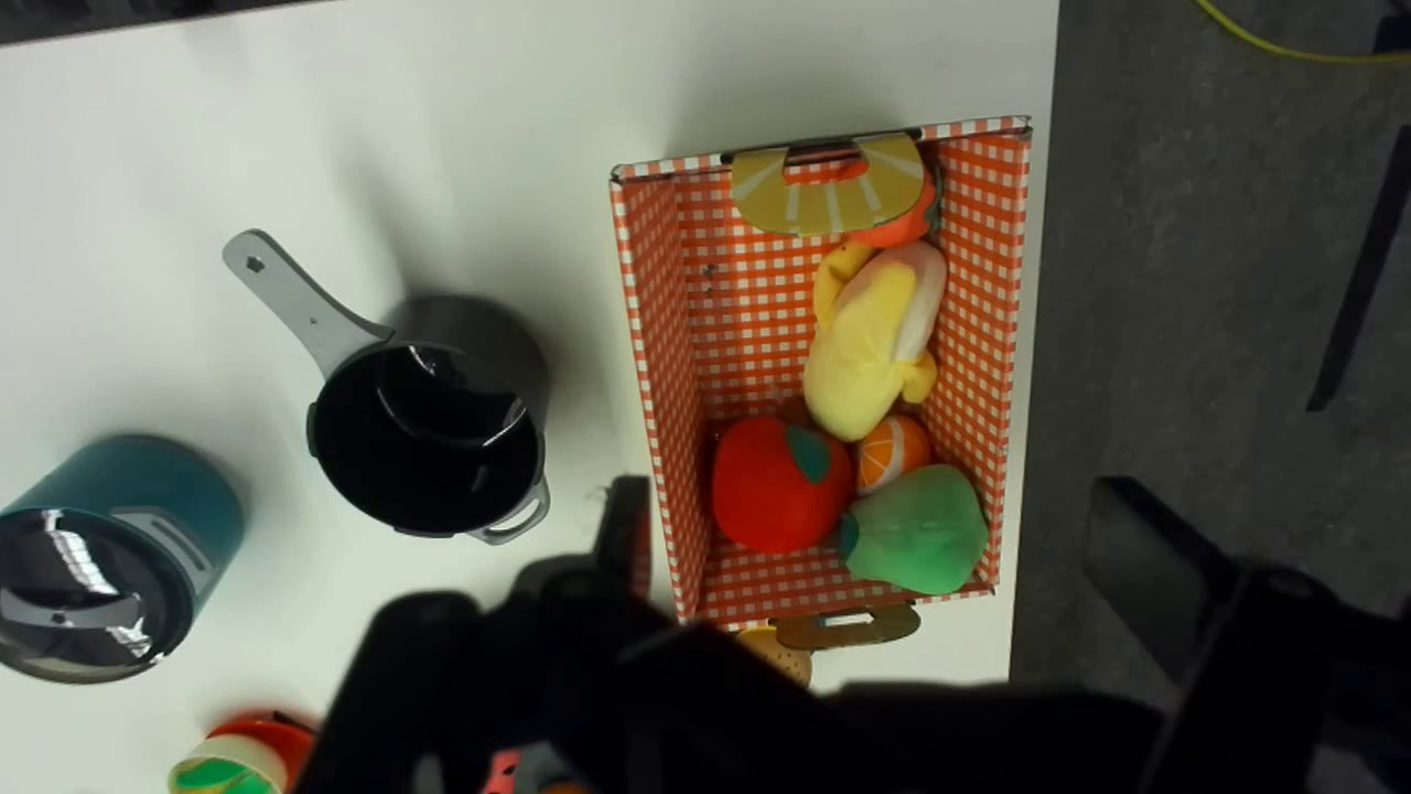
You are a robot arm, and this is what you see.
> How far is the banana from where the picture was taken? I need it in cm.
41.5 cm
> will need to grip the red fruit at (782, 486), how wide is it
I need it in cm.
8.2 cm
> Can you estimate how far the small orange at (892, 451) is from the green fruit at (921, 529)? I need it in cm.
6.3 cm
